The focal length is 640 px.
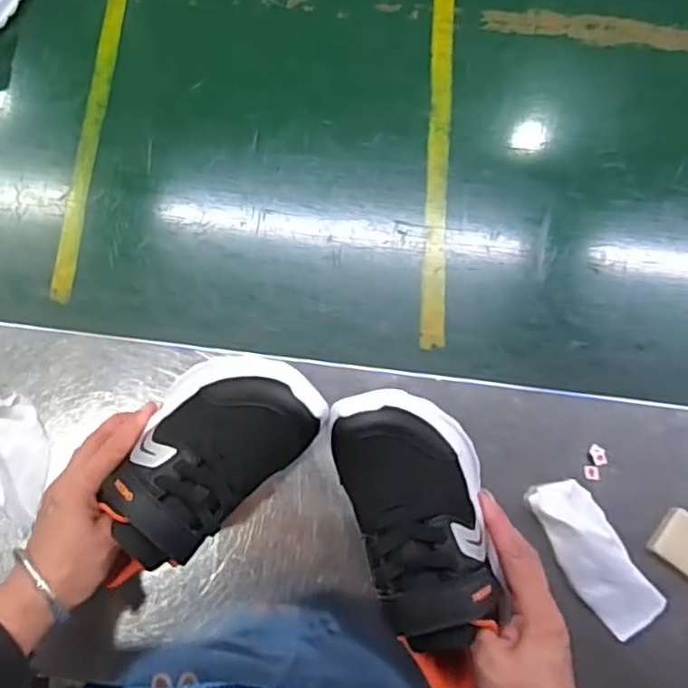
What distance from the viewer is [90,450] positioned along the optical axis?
0.432 m

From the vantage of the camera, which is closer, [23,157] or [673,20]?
[23,157]

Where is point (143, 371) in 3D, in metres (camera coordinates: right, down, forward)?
(-0.175, 0.023, 0.540)

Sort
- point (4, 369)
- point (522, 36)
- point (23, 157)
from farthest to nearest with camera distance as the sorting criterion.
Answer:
1. point (522, 36)
2. point (23, 157)
3. point (4, 369)

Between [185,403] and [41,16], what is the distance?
18.69 inches

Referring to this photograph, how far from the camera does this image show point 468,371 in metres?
0.597

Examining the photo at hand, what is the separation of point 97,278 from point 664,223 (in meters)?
0.533

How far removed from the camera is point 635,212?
0.635 metres

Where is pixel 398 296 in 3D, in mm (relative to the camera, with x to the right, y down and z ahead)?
(47, -47, 600)

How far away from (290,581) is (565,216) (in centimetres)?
40.6

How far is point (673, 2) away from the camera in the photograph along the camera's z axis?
26.65 inches

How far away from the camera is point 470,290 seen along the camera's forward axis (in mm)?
610

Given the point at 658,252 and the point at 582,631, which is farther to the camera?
the point at 658,252

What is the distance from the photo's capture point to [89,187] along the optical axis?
0.583 meters

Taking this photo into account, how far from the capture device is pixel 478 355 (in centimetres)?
60.1

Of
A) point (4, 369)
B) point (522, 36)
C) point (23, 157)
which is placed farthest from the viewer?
point (522, 36)

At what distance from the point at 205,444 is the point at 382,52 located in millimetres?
442

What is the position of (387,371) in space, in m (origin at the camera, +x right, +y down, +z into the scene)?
(0.033, 0.020, 0.563)

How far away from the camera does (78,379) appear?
1.738 feet

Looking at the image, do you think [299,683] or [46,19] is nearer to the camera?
[299,683]

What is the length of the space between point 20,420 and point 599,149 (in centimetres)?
59.2

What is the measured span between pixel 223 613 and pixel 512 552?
23.1 centimetres

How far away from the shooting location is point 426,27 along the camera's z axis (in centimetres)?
64.1
